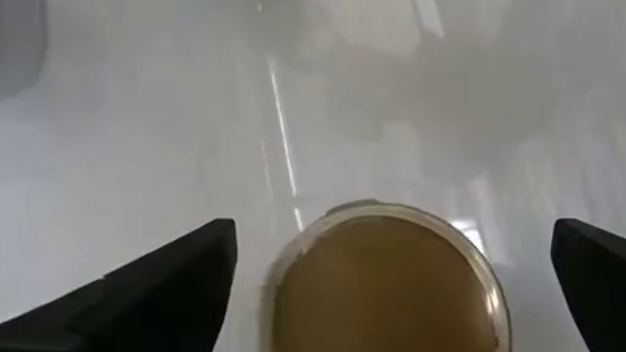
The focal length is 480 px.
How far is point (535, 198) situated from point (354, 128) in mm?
90

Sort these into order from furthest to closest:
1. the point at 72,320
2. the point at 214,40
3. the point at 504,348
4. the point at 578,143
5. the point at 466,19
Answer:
the point at 214,40
the point at 466,19
the point at 578,143
the point at 504,348
the point at 72,320

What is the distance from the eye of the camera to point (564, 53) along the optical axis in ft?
0.72

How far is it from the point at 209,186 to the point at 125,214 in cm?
4.4

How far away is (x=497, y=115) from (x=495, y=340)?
144 millimetres

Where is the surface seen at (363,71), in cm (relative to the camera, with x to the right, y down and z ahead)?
(2.6, -5.3, 23.7)

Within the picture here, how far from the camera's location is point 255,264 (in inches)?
8.94

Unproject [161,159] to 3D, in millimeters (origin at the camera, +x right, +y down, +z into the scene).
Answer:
(-76, -8, 247)

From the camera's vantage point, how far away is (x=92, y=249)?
0.798 ft

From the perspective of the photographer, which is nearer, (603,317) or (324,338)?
(603,317)

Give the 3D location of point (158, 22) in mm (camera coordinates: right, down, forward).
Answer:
(-84, -84, 264)

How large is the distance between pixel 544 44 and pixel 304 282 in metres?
0.18

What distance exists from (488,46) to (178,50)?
161mm

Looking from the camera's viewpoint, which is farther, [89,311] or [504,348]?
[504,348]

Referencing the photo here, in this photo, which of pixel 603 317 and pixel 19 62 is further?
pixel 19 62

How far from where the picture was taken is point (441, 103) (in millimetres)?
226

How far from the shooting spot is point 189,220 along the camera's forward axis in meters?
0.24

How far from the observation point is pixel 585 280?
0.09m

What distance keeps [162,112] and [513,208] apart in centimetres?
18.0

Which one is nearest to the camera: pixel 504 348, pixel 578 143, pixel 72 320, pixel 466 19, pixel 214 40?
pixel 72 320

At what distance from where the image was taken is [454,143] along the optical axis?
221 millimetres

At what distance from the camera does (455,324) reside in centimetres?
10.3

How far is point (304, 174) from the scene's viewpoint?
0.760ft
